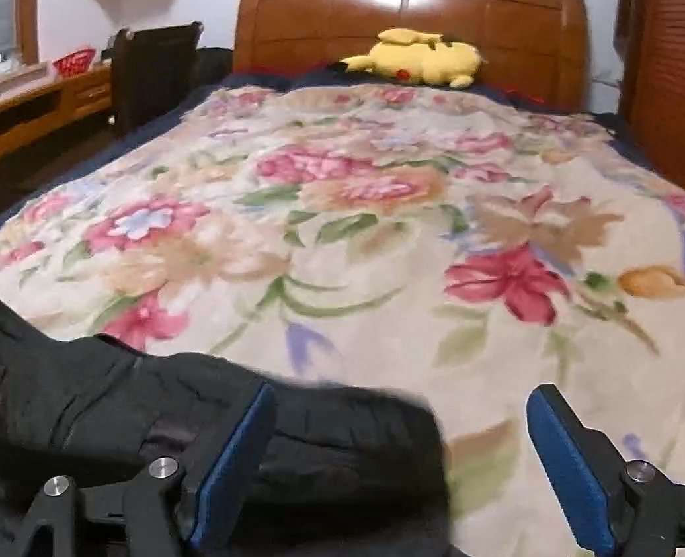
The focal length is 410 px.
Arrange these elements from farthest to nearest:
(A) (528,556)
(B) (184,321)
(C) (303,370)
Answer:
(B) (184,321) > (C) (303,370) > (A) (528,556)

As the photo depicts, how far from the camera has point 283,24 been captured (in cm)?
147.5

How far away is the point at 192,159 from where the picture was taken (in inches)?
32.72

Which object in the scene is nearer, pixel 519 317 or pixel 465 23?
pixel 519 317

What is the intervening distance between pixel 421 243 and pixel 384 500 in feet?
1.10

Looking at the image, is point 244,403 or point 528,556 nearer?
point 244,403

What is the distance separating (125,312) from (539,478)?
413 millimetres

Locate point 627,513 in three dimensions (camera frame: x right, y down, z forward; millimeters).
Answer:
(53, 46, 55)

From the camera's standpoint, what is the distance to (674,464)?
0.659ft

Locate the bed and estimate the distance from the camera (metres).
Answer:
(406,19), 1.349 metres

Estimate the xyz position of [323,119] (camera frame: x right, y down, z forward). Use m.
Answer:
(-0.062, -0.444, 1.084)

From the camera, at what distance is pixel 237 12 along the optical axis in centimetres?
156.7

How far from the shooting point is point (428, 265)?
443 millimetres

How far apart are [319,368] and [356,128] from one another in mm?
824

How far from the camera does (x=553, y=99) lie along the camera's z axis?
1324 millimetres

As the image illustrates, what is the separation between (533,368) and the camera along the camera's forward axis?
30.2cm

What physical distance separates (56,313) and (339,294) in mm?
340

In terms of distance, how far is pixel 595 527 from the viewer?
0.186 ft
